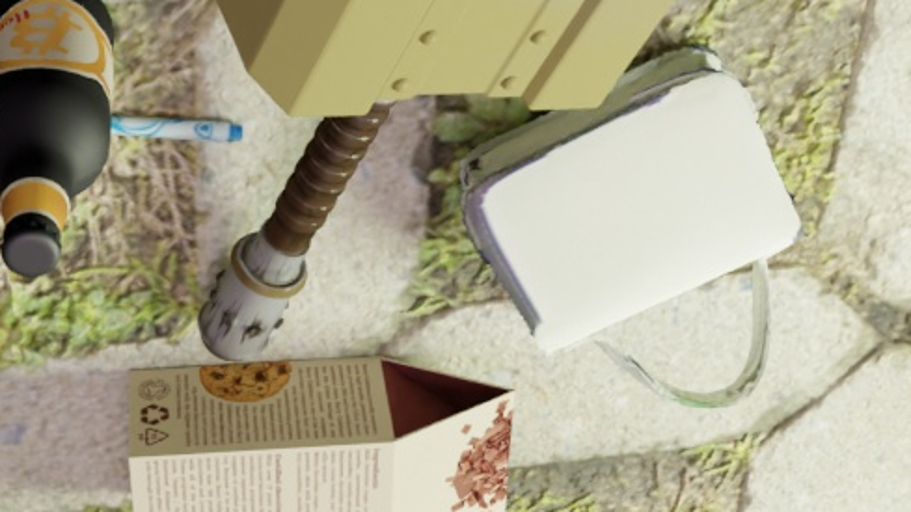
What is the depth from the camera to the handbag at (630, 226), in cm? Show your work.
Edges: (572, 110), (721, 407)
Physical size parallel to the image plane: about 16.7 cm
Size in the image = sqrt((721 - 572)^2 + (407 - 110)^2) = 332 px
Focal length: about 1710 px
Depth = focal length * physical size / size in the image = 1710 * 16.7 / 332 = 86.0 cm
